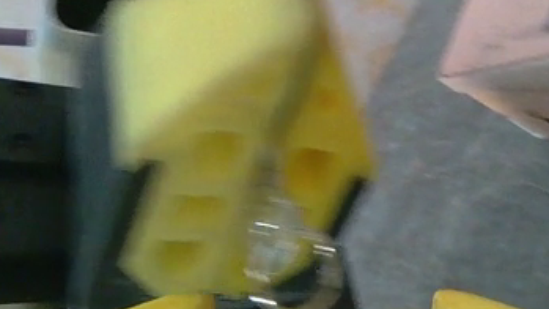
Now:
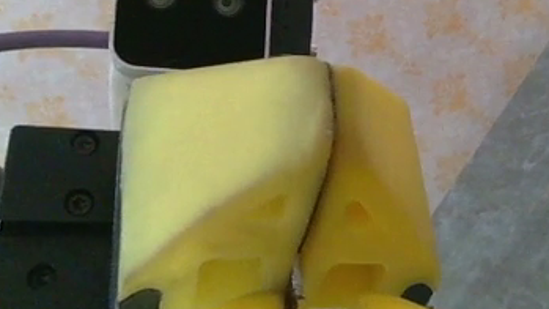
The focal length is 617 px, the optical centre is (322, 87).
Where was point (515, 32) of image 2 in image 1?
[373, 25]
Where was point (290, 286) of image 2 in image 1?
moved
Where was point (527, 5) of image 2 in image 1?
out of view
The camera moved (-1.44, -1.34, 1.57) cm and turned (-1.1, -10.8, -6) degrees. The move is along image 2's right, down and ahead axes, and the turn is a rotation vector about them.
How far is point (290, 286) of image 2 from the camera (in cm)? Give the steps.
In image 1: it moved, so can't triangulate
Estimated depth ≈ 9.0 cm
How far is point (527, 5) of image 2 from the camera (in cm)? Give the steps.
In image 1: out of view, so can't triangulate
Estimated depth ≈ 74.8 cm
